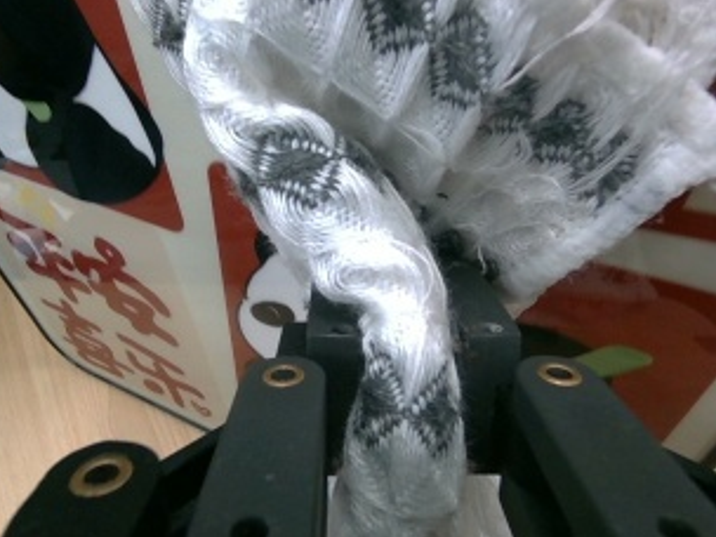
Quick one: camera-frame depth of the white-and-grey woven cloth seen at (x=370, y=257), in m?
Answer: approximately 0.076 m
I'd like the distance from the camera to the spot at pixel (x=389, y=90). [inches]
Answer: approximately 3.0 in
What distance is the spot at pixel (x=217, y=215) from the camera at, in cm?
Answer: approximately 14.7 cm
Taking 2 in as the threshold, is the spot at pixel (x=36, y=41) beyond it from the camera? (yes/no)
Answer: yes
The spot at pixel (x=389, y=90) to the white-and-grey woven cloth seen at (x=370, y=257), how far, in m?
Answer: approximately 0.025 m
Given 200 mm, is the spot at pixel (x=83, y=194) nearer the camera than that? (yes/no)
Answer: yes
